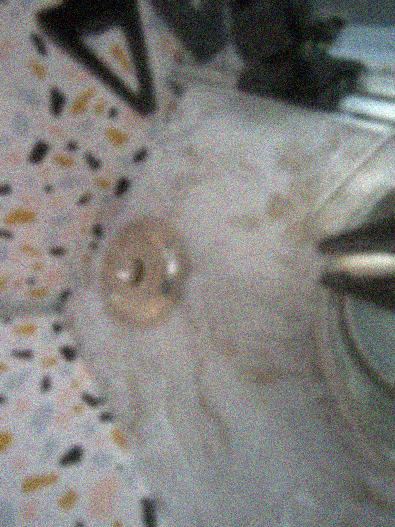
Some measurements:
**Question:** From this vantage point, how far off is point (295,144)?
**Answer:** 362 mm

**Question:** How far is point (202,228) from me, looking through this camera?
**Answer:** 440 mm

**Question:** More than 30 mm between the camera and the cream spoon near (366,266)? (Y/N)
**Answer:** Y

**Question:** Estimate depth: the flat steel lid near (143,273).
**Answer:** 490 mm

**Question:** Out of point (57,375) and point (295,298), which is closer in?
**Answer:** Point (295,298)

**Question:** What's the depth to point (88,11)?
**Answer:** 148 mm

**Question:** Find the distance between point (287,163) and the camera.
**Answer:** 365 mm

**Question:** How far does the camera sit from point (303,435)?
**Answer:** 305 mm

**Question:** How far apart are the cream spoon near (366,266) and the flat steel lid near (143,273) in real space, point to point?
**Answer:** 448 mm

